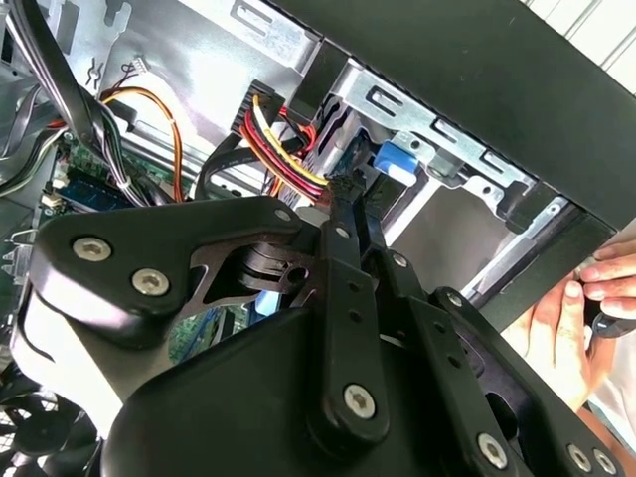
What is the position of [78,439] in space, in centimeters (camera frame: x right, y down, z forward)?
(-20.3, 17.4, 33.3)

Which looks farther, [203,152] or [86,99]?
[203,152]

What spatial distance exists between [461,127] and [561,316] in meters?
0.31

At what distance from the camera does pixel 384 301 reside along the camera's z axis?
11.1 centimetres

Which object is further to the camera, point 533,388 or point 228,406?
point 533,388

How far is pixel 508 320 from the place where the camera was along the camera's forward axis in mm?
171

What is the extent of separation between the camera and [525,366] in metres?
0.10

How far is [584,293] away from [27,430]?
0.49 m

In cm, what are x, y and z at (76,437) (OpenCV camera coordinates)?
(-20.5, 17.2, 33.2)

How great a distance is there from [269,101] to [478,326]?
0.11m

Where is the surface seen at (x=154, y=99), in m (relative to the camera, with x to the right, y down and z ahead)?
(-0.110, -0.093, 0.267)

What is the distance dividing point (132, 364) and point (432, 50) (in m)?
0.11

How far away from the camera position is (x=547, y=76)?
0.388 ft

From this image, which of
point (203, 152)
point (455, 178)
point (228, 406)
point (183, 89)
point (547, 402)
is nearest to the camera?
point (228, 406)

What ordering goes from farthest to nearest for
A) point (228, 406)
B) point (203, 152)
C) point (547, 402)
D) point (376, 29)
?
point (203, 152) → point (376, 29) → point (547, 402) → point (228, 406)

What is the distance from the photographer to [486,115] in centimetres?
12.5

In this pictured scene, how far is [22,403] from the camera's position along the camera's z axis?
333 mm

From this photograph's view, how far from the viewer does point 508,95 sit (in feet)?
0.40

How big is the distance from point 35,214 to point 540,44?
1.201 feet

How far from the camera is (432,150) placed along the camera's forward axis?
145 mm

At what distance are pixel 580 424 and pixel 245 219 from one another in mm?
91

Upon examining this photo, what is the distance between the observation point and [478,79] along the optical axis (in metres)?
0.12

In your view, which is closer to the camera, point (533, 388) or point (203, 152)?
point (533, 388)
